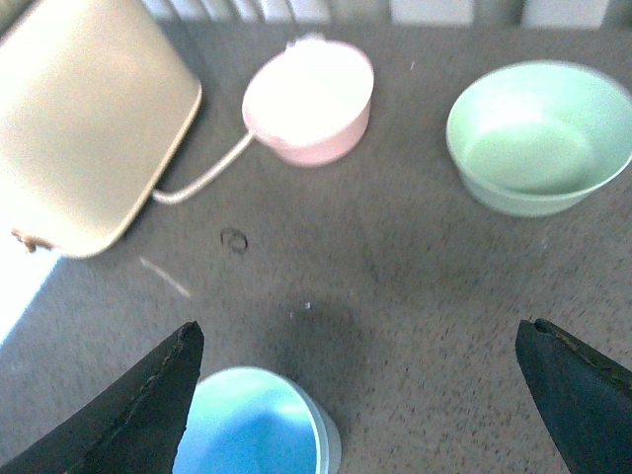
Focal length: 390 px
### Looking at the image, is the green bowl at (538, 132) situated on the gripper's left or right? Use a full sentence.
In this image, the green bowl sits on the gripper's right.

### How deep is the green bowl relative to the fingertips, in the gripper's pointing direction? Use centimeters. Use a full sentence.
The remaining forward travel before the fingers are even with the green bowl is 22.9 centimetres.

